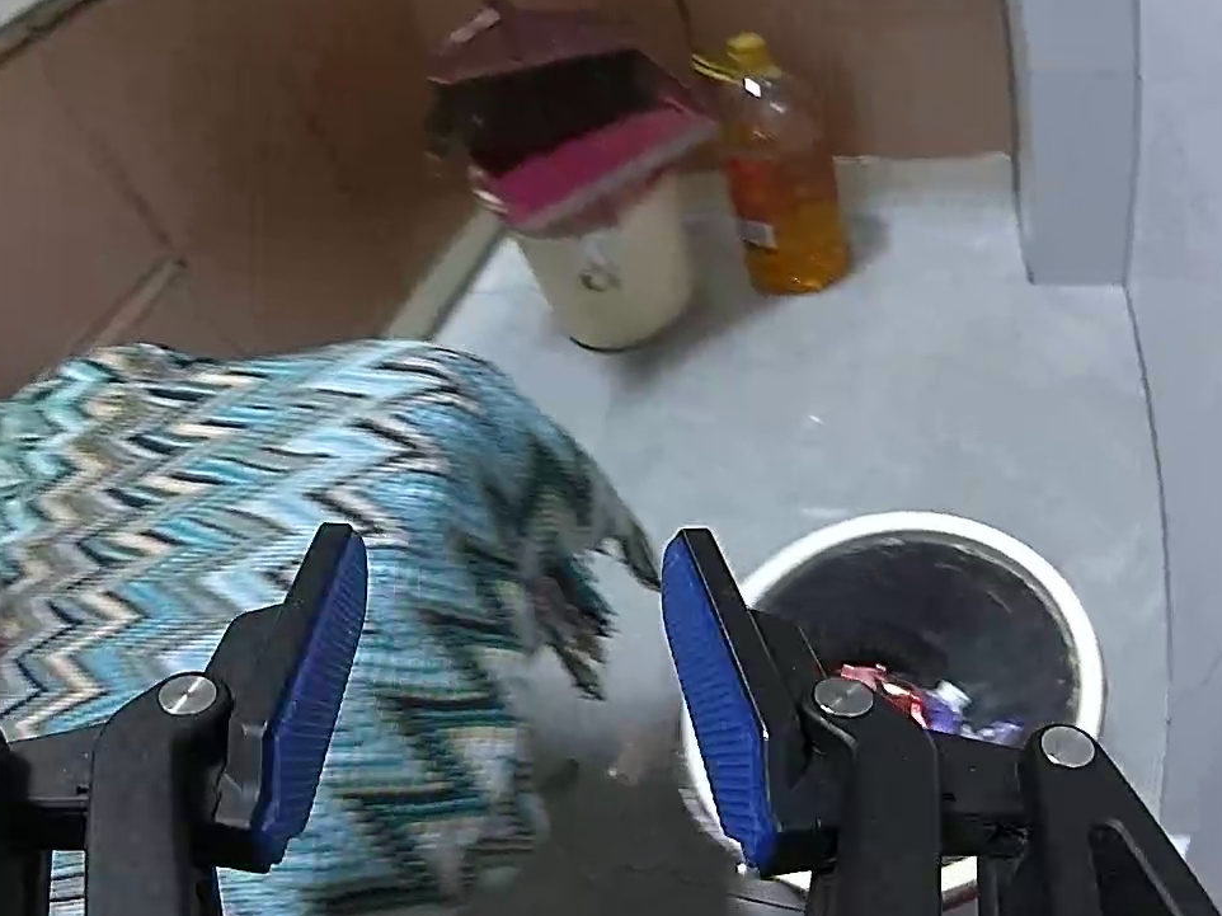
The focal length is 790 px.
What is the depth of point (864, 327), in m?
0.944
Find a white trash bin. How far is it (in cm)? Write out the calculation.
Location: (619, 280)
Endpoints: (548, 301), (688, 244)
Size in pixels = sqrt((688 - 548)**2 + (301 - 244)**2) = 151 px
Real size ~ 20.4 cm
Distance from the camera = focal length * real size / size in pixels = 790 * 20.4 / 151 = 106.7 cm
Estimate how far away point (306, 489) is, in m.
0.360
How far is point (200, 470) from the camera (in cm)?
40.9
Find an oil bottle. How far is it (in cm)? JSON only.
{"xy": [774, 142], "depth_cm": 91.2}
